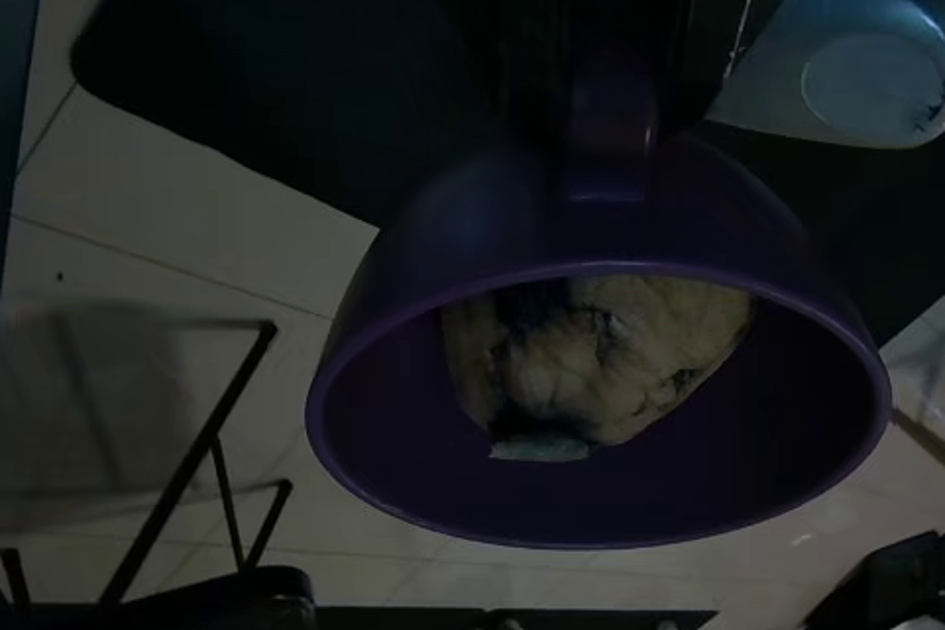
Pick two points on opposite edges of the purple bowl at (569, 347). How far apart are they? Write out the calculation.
Actual size ≈ 7.0 cm
Edges: (323, 362), (864, 331)
Apparent size = √((864 − 323)² + (362 − 331)²) = 542 px
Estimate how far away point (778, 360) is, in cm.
14.4
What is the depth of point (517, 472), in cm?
16.1
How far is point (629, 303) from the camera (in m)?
0.12
